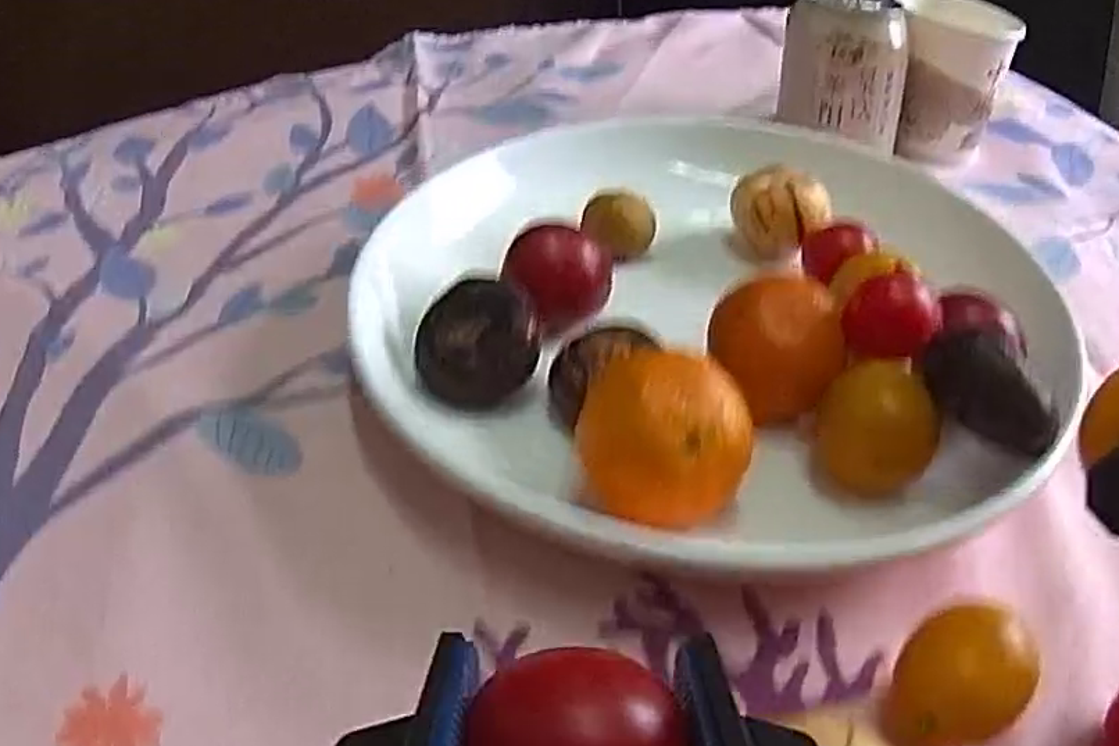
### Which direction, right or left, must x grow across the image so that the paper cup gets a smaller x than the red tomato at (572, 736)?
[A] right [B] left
[B] left

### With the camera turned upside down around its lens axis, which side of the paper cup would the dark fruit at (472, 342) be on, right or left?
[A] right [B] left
[A] right

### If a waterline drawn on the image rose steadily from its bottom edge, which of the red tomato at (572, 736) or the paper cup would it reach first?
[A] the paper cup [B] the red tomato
[B] the red tomato

